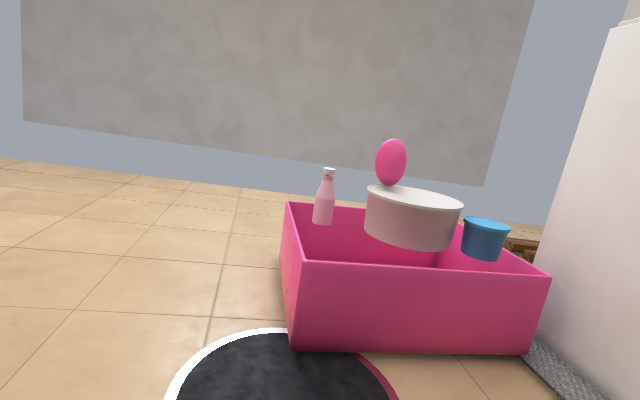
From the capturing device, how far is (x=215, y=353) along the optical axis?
2.393ft

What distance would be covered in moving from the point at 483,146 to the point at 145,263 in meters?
4.268

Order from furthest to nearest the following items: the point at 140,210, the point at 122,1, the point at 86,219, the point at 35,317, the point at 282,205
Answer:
the point at 122,1 > the point at 282,205 > the point at 140,210 > the point at 86,219 > the point at 35,317

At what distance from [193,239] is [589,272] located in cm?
121.6

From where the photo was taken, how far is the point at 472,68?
13.365 ft

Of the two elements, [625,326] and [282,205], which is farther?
[282,205]

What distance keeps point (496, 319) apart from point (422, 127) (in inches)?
141.62

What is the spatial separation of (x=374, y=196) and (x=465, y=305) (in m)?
0.341

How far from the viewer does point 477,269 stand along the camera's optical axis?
1109 millimetres

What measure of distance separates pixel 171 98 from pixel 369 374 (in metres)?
3.621

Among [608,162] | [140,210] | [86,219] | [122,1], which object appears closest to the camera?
[608,162]

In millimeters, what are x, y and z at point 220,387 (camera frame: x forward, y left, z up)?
(645, 185, -348)

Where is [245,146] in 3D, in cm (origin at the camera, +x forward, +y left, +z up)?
(387.4, 83.0, 59.6)

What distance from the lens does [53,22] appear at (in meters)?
3.297

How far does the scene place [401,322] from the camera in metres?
0.800

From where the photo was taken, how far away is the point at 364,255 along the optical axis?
129.0cm

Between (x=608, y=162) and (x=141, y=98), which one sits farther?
(x=141, y=98)

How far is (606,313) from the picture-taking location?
0.807 meters

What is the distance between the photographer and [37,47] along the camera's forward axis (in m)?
3.326

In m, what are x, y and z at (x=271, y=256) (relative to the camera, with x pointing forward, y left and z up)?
(1.261, 0.176, -0.205)

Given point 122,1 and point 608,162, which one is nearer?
point 608,162

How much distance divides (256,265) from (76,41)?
3.536 m

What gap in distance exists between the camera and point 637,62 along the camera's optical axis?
807mm
